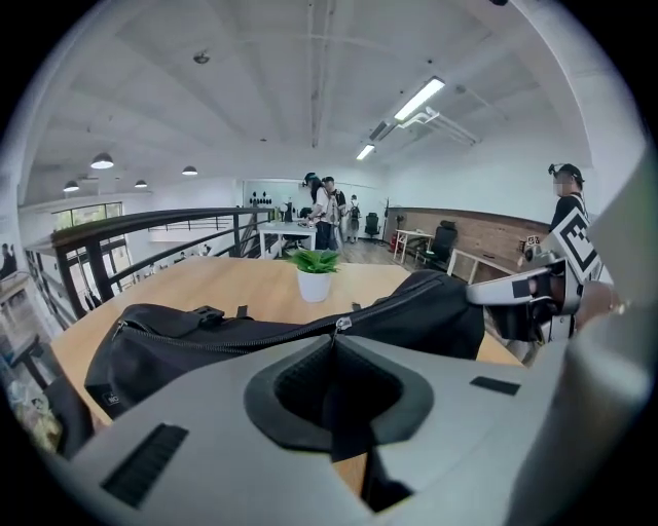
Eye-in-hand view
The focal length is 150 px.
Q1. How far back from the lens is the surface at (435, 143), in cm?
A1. 268.9 cm

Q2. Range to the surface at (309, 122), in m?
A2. 3.154 m

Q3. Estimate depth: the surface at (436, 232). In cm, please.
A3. 286.2 cm

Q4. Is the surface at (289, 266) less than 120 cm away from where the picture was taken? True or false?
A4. true

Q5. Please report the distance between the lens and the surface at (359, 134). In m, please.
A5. 3.530 m

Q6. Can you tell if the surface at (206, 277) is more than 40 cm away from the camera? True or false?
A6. true

